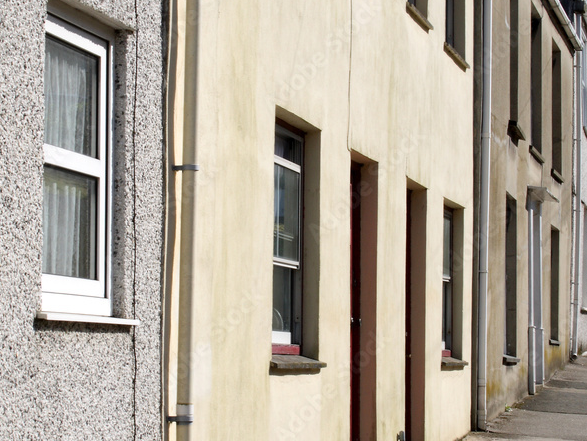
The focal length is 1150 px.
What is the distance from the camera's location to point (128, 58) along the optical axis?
218 inches

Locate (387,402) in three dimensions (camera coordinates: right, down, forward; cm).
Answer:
(79, 154, 985)

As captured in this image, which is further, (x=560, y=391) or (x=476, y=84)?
(x=560, y=391)

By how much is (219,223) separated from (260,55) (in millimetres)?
1213

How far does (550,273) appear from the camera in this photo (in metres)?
20.3

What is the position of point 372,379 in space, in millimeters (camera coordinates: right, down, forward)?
(650, 1313, 9578)

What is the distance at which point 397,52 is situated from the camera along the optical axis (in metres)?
10.2

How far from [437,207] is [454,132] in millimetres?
1272

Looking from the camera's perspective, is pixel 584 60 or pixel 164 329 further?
pixel 584 60

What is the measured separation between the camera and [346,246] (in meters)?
8.82

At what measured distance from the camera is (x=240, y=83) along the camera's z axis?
6.85 meters

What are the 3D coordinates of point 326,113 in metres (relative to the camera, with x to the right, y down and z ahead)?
(0.24, -0.77, 8.33)

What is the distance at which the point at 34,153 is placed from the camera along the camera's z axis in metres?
4.63

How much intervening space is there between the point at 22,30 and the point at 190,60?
1625mm

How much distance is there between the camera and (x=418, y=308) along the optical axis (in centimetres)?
1140

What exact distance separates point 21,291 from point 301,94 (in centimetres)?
367

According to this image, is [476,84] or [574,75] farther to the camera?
[574,75]

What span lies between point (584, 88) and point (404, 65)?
14.5 meters

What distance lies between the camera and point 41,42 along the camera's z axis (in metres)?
4.73

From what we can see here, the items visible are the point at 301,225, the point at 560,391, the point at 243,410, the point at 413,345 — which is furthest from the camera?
the point at 560,391

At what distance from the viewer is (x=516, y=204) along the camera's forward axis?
16664 mm

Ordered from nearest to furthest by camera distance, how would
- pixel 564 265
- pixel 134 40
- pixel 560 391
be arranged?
pixel 134 40
pixel 560 391
pixel 564 265

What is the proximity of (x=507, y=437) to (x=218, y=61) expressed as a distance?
25.9 feet
